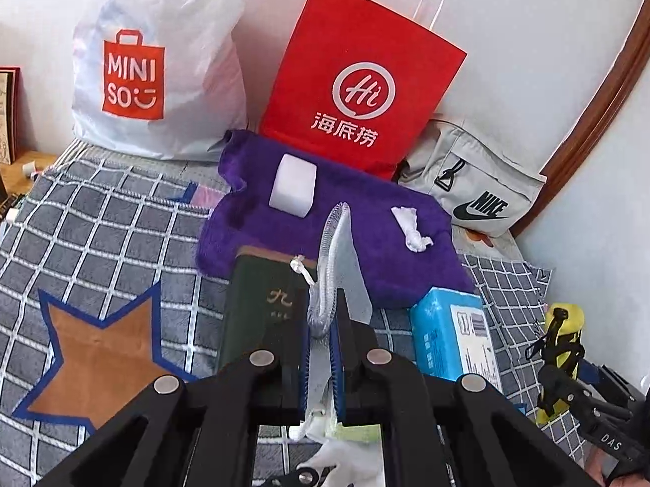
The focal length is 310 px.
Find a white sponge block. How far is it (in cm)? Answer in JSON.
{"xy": [293, 184], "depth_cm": 38.5}
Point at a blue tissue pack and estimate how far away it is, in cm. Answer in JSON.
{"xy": [454, 331], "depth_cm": 29.0}
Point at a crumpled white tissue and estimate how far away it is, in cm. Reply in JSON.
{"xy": [412, 227], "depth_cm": 45.5}
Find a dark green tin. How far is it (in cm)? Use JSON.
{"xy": [267, 312], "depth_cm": 22.7}
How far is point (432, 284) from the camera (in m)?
0.410
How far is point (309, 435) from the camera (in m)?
0.210
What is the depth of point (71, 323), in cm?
19.3
